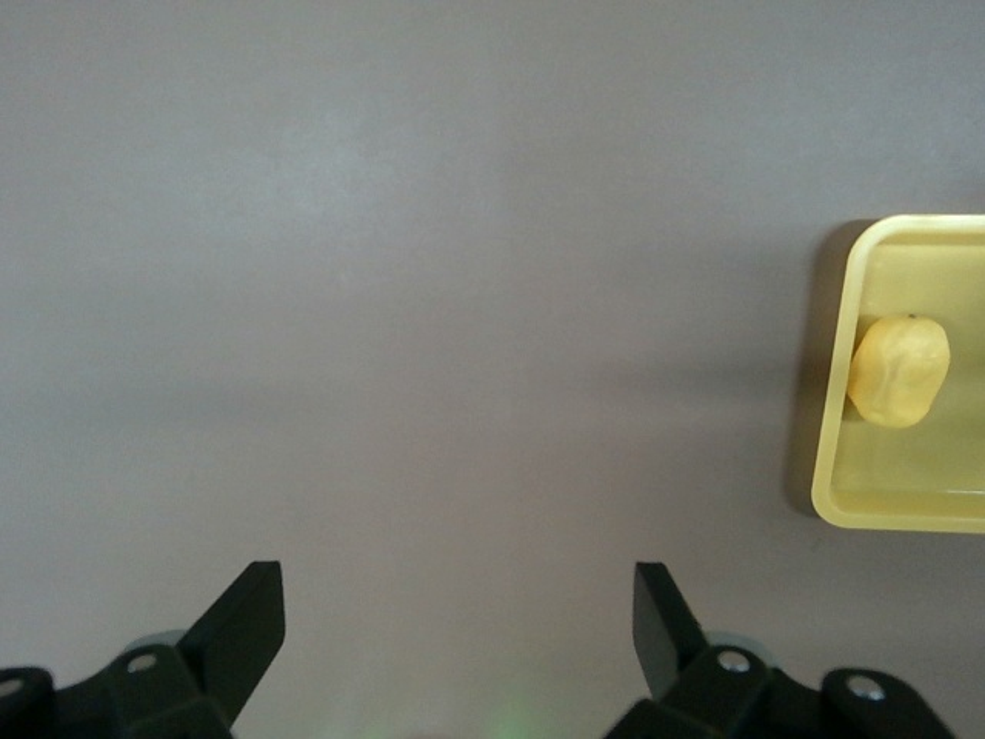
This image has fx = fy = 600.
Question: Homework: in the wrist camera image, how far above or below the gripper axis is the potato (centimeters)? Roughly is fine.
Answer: Up by 4 cm

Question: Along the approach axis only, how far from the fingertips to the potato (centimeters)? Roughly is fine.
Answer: Roughly 29 cm

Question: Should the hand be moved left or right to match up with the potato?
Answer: Right

